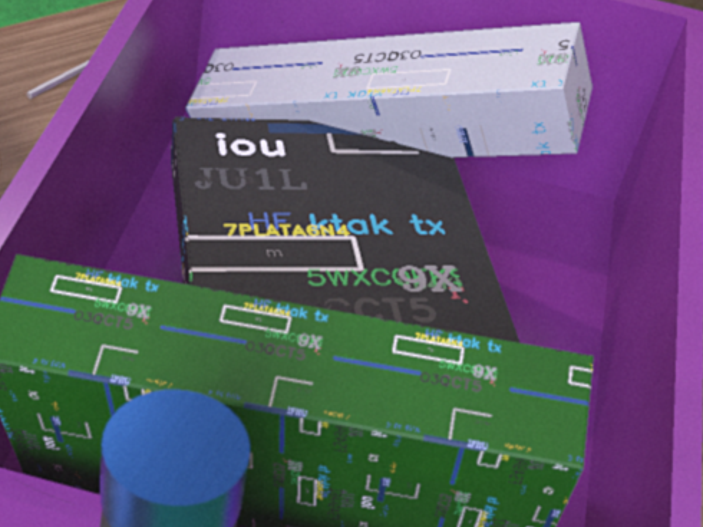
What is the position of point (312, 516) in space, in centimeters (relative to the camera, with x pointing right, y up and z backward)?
(-1.3, -8.4, -42.8)

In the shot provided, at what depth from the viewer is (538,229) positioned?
69.4cm

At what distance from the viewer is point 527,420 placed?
0.372 meters

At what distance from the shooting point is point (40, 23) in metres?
0.763

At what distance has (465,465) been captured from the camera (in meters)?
0.377

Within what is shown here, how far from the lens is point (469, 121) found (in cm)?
59.4

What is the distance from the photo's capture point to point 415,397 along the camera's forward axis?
0.375 m

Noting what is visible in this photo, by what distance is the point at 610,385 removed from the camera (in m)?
0.583

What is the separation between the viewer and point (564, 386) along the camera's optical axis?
1.243ft

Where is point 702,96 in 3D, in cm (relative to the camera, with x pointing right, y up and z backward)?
(15.8, 7.5, -59.5)

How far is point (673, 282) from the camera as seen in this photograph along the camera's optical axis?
508 millimetres
